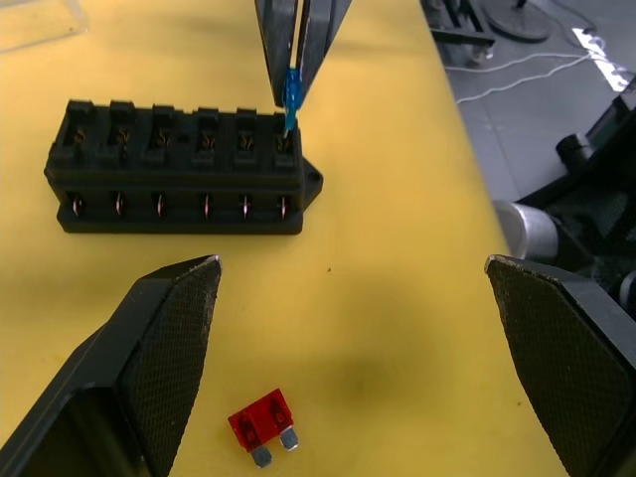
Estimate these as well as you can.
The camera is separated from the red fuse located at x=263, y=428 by 122 millimetres.
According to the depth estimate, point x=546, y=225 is 367 millimetres from the camera.
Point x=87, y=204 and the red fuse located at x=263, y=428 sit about 104 millimetres from each other.
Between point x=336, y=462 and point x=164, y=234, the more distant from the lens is point x=164, y=234.
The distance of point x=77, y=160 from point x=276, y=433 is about 115 millimetres.
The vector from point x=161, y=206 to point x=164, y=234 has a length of 13 millimetres.
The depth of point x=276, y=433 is 122 millimetres.
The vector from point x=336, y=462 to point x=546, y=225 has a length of 335 millimetres.
